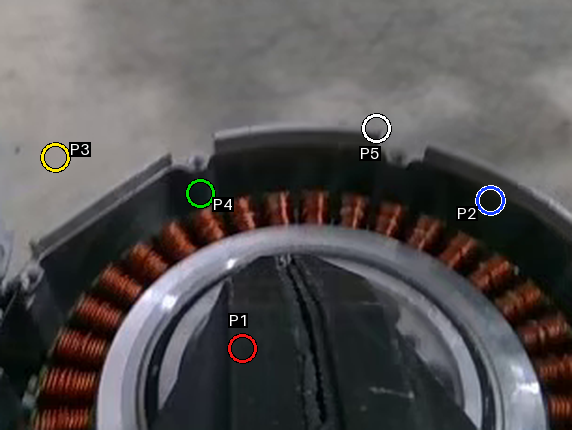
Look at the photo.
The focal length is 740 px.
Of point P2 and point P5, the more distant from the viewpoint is point P5.
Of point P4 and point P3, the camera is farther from point P3.
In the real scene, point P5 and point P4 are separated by 5.9 cm, point to point.
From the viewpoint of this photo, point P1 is 7.2 cm away.
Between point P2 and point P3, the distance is 9.3 cm.
